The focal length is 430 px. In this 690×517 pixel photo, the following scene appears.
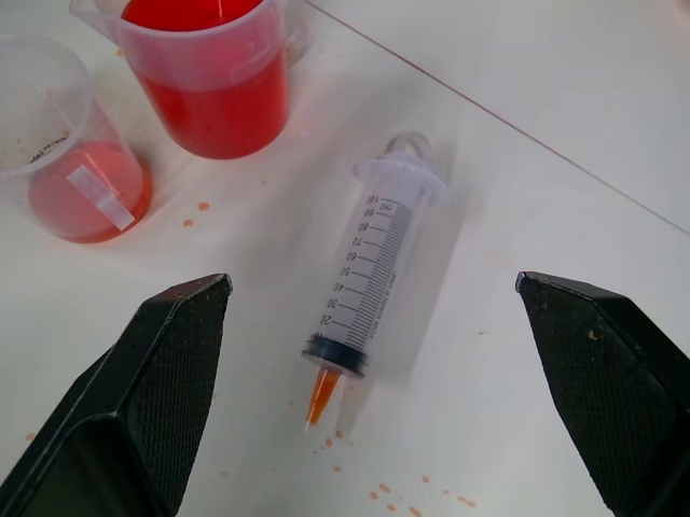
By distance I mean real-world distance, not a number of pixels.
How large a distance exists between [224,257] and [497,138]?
0.713ft

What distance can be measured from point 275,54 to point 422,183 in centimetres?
11.3

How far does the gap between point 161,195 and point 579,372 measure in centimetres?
25.6

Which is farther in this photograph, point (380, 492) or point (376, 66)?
point (376, 66)

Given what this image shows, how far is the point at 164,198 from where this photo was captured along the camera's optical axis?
0.884 feet

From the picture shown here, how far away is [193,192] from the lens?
273 millimetres

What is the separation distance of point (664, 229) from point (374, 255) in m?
0.235

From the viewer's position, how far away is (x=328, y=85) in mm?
316

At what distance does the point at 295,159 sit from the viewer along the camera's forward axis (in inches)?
11.29

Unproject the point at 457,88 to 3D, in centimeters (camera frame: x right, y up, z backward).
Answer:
(9.3, 13.3, -32.9)

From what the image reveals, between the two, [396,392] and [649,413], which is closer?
[649,413]

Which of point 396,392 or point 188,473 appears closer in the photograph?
point 188,473

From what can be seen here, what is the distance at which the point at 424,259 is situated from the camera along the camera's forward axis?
10.47 inches

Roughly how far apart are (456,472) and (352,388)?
0.247 feet

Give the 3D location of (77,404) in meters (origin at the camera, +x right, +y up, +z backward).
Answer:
(-0.036, -0.020, -0.057)

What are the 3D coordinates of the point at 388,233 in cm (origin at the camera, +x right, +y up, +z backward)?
(2.9, 1.4, -24.4)

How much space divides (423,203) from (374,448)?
149 mm

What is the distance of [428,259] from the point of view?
26.6 centimetres

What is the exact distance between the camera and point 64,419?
0.184ft

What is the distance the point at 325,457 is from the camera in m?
0.233

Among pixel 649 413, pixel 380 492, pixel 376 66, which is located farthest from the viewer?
pixel 376 66

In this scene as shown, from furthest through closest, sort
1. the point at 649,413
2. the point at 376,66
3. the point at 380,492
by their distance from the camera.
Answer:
the point at 376,66 > the point at 380,492 > the point at 649,413

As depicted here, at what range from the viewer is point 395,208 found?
0.824ft
